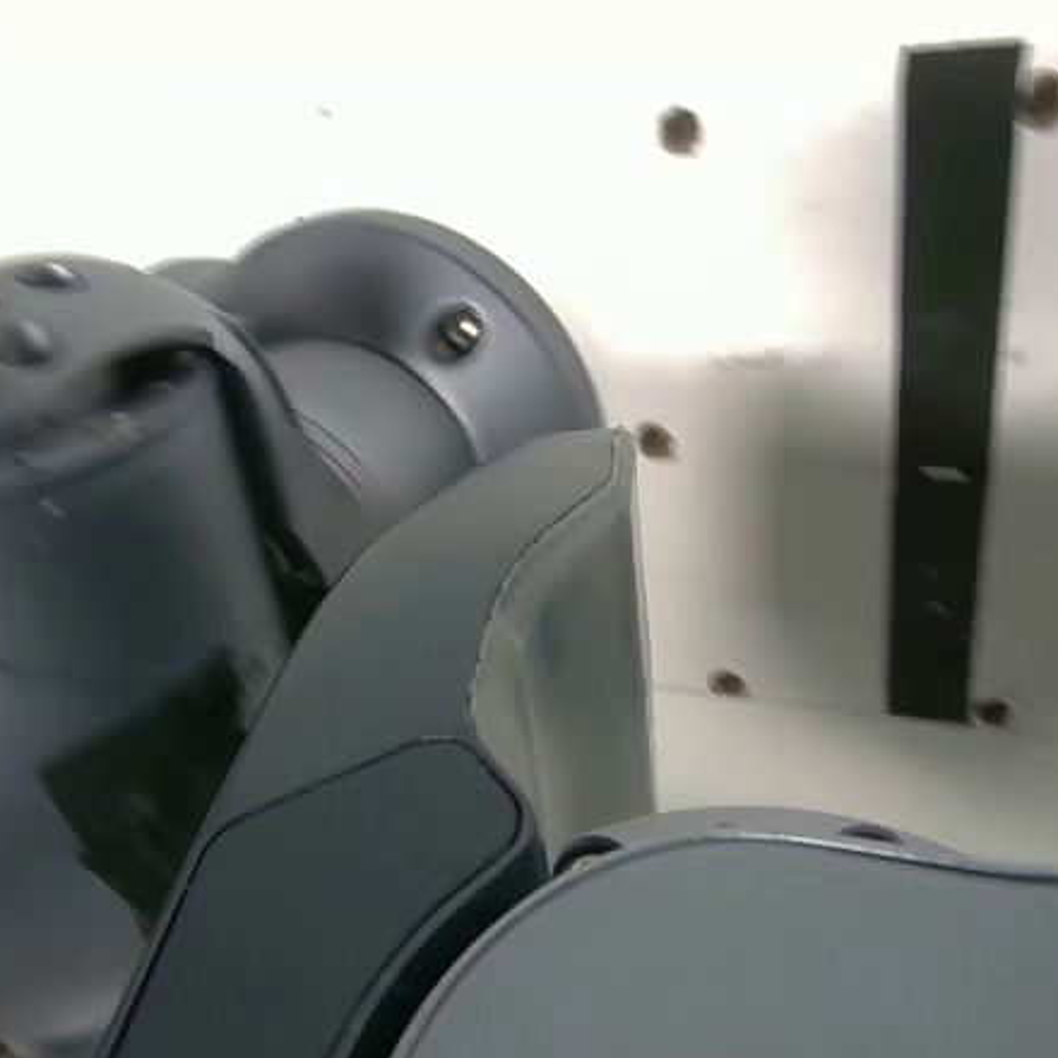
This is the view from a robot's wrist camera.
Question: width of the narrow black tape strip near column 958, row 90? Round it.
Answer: ~2 cm

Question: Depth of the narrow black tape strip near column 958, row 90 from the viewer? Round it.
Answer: ~16 cm

